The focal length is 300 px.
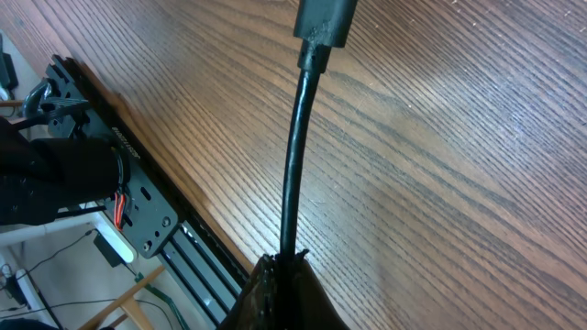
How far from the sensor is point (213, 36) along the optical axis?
0.273 metres

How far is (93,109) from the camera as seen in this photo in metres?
0.307

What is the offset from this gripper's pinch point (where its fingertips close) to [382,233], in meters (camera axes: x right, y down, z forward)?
(0.072, 0.019, 0.136)

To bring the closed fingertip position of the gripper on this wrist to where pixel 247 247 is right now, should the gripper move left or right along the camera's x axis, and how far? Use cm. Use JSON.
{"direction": "left", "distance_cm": 4.1}

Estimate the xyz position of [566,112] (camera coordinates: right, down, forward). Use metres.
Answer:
(0.168, -0.031, 0.180)

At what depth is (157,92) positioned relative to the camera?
0.306 m

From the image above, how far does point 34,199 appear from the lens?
215 millimetres

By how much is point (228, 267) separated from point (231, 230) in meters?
0.034

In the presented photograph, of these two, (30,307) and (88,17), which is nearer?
(88,17)

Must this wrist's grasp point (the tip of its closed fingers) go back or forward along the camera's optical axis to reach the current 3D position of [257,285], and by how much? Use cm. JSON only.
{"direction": "back", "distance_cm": 2.3}

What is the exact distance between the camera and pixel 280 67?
25.1 centimetres

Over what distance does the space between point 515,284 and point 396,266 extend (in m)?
0.076

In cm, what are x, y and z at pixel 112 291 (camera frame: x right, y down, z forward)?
(-102.4, 73.6, 169.0)

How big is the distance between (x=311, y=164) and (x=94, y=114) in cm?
23.3

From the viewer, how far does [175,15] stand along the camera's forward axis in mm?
288

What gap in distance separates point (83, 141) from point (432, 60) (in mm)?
298

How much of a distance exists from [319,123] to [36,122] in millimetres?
253

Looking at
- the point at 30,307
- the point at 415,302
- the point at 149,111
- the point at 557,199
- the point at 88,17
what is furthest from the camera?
the point at 30,307

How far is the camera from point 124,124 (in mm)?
326

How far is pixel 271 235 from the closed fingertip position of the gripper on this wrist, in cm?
17.8

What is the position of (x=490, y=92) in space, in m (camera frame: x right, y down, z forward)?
(0.132, -0.047, 0.195)

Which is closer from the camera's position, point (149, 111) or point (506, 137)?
point (506, 137)

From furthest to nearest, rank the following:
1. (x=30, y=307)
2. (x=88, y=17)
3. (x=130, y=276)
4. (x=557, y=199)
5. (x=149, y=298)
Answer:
(x=30, y=307)
(x=130, y=276)
(x=149, y=298)
(x=88, y=17)
(x=557, y=199)

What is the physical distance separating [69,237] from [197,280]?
1.999 m

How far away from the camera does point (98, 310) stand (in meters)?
1.759

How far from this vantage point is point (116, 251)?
161.2cm

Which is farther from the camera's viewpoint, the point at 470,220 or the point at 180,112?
the point at 180,112
